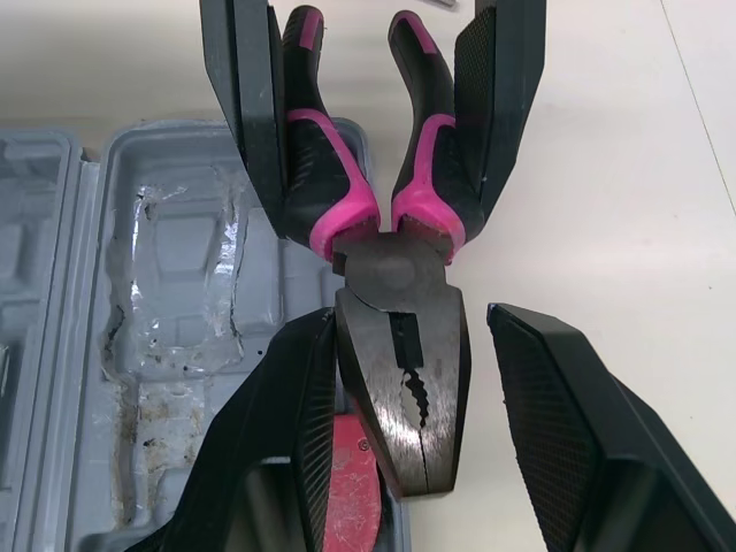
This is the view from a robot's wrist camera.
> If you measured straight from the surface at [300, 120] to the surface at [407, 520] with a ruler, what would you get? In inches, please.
5.3 in.
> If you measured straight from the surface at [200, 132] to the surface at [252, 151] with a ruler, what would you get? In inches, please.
5.2 in.
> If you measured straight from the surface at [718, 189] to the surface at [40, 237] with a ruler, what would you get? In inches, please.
13.3 in.
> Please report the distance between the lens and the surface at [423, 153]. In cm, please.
10.7 cm.
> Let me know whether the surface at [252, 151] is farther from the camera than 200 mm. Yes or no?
No.
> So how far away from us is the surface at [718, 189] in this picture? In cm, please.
24.2 cm.
